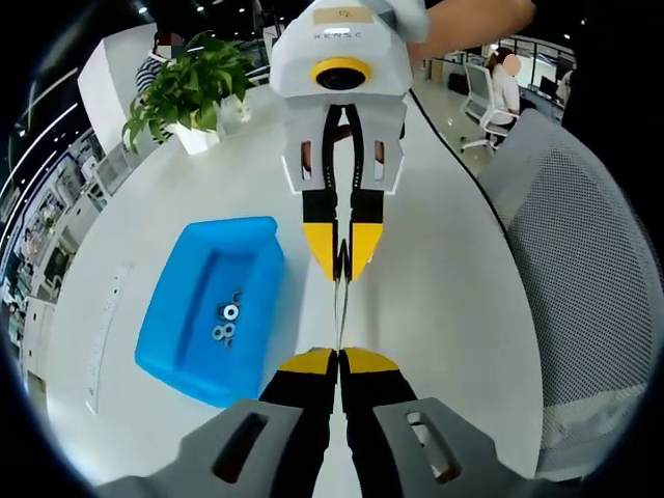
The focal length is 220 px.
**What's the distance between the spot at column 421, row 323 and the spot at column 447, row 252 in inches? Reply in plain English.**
The real-world distance between the spot at column 421, row 323 and the spot at column 447, row 252 is approximately 3.3 inches.

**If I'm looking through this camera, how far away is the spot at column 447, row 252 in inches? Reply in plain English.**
The distance between the lens and the spot at column 447, row 252 is 8.3 inches.

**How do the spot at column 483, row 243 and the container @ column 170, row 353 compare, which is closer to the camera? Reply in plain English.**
Looking at the spot at column 483, row 243 and the container @ column 170, row 353, what sits nearer the lens is the container @ column 170, row 353.

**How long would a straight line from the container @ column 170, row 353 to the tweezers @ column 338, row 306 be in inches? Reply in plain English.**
Going straight from the container @ column 170, row 353 to the tweezers @ column 338, row 306 covers 7.2 inches.

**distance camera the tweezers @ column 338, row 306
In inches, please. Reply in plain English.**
The tweezers @ column 338, row 306 lies at roughly 7.5 inches from the camera.

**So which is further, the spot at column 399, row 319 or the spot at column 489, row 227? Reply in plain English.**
In this photo, of the spot at column 399, row 319 and the spot at column 489, row 227, the more distant one is the spot at column 489, row 227.

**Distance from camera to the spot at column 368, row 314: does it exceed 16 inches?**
No.

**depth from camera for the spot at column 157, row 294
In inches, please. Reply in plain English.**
The z-distance from the camera to the spot at column 157, row 294 is 6.3 inches.

